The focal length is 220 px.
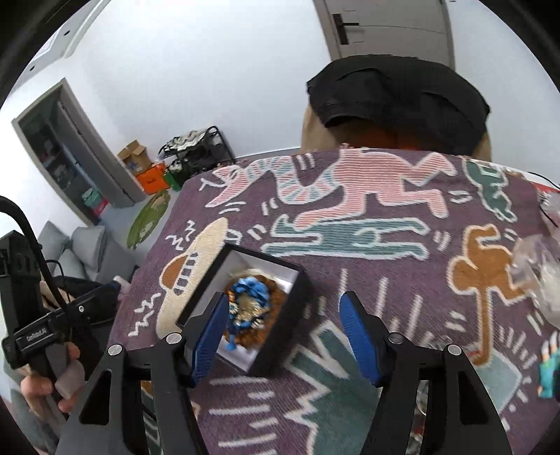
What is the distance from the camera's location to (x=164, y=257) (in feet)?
1.173

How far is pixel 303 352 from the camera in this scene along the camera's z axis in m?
0.205

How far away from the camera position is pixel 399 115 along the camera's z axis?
0.400 meters

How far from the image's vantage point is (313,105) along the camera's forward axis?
1.473ft

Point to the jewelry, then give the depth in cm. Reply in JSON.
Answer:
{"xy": [250, 308], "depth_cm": 23.2}

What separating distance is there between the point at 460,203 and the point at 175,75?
6.445ft

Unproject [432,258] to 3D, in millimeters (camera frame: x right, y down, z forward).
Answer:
(182, 21, 217)

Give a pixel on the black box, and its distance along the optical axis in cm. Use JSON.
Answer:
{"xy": [277, 352], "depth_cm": 19.3}

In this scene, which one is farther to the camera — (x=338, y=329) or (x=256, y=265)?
(x=256, y=265)

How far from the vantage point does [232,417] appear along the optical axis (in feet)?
0.572

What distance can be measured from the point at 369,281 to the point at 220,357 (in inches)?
6.96

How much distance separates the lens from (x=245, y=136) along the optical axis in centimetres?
167.3

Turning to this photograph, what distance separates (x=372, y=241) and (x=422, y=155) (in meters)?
0.182

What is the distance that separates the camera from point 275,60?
108.4 centimetres

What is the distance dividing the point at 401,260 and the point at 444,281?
0.199 ft

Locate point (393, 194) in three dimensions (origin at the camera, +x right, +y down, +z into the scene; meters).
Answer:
(0.168, -0.071, 0.293)

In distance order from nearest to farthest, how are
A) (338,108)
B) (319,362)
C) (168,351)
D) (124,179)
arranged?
(168,351)
(319,362)
(338,108)
(124,179)

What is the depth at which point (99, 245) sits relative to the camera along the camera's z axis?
1053 mm

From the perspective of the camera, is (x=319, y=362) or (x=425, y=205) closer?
(x=319, y=362)
